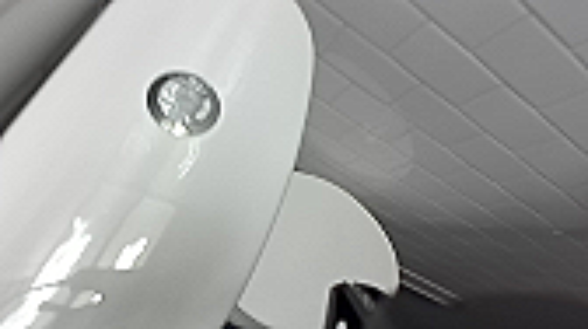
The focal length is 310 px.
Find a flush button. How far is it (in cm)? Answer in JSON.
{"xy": [183, 99], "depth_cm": 26.9}
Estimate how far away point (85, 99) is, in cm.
22.9
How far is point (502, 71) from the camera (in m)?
0.431
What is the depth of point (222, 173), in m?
0.269
